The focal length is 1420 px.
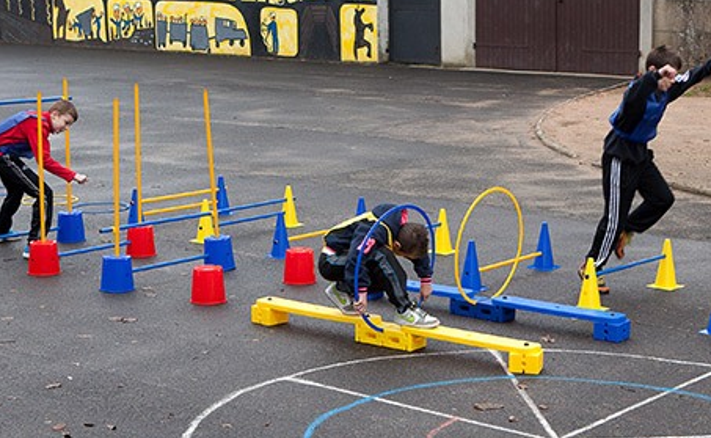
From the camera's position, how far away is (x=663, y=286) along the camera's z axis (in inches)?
458

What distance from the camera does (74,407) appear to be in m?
8.72

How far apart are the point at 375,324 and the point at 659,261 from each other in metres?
3.32

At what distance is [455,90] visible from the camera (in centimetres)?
2729

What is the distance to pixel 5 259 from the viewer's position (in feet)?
42.7

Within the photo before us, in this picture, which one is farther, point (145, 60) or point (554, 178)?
point (145, 60)

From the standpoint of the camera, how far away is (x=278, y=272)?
12.4m

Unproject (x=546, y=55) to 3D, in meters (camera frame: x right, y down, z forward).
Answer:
(4.04, -3.45, 29.96)

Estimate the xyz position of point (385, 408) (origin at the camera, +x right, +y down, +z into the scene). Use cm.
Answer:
(18, 114, 857)

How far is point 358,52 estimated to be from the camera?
32738 millimetres

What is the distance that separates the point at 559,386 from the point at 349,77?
2123 cm

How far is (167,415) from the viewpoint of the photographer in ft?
28.0

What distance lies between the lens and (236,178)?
57.4 feet

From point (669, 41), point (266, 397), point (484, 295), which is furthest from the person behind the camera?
point (669, 41)

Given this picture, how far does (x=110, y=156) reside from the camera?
19172mm

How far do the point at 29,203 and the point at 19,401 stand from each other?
24.1 ft

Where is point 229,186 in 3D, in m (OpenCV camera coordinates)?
(-1.48, -0.39, 16.88)

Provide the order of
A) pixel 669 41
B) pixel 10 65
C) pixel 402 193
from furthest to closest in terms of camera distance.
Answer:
1. pixel 10 65
2. pixel 669 41
3. pixel 402 193

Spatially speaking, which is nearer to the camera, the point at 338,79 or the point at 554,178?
the point at 554,178

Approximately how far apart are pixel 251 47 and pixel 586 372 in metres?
26.1

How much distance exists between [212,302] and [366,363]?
6.85 feet

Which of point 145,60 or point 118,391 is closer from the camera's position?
point 118,391

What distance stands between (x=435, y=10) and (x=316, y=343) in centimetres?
2217
